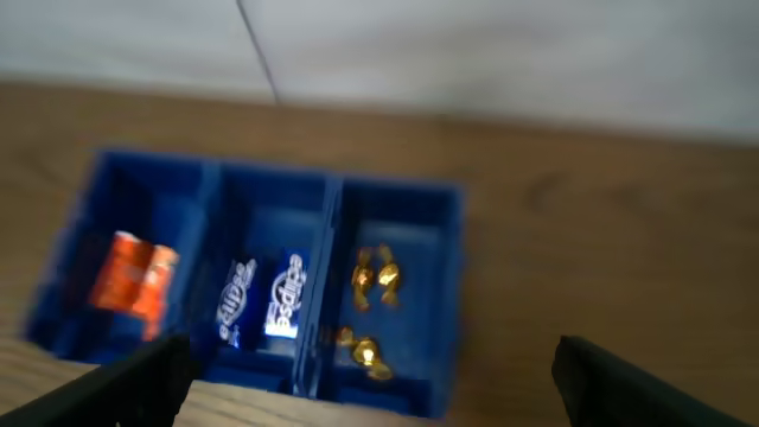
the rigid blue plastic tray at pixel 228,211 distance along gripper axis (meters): 0.208
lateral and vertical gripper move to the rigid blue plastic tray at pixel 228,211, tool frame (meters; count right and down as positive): (-0.127, 0.074)
